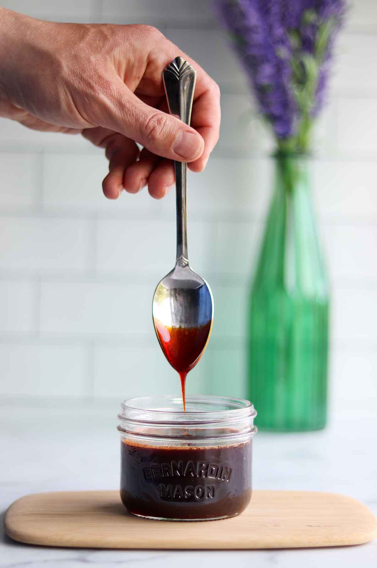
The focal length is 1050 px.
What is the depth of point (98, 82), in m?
0.571
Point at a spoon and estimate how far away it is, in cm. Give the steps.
Pixel: (183, 281)
Edge pixels: (180, 57), (183, 406)
Size in pixels = √((183 - 180)² + (406 - 57)²) = 349 px
Actual size ≈ 19.7 cm
Distance = focal length × actual size / size in pixels = 1050 × 19.7 / 349 = 59.3 cm
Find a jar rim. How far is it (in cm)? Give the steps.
Pixel: (187, 423)
Edge pixels: (120, 420), (253, 421)
Size in pixels = √((253 - 120)² + (421 - 420)²) = 133 px
Actual size ≈ 7.0 cm
Distance = focal length × actual size / size in pixels = 1050 × 7.0 / 133 = 55.3 cm
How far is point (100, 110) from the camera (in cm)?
57.8
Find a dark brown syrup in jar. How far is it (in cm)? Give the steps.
Pixel: (186, 480)
Edge pixels: (121, 480), (251, 481)
Size in pixels = √((251 - 121)² + (481 - 480)²) = 130 px
Actual size ≈ 6.6 cm
Distance = focal length × actual size / size in pixels = 1050 × 6.6 / 130 = 53.3 cm
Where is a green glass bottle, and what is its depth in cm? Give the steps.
Pixel: (289, 310)
Edge pixels: (289, 431), (291, 154)
Size in pixels = √((291 - 289)² + (431 - 154)²) = 277 px
Actual size ≈ 20.8 cm
Distance = focal length × actual size / size in pixels = 1050 × 20.8 / 277 = 78.8 cm
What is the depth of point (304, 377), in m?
0.788
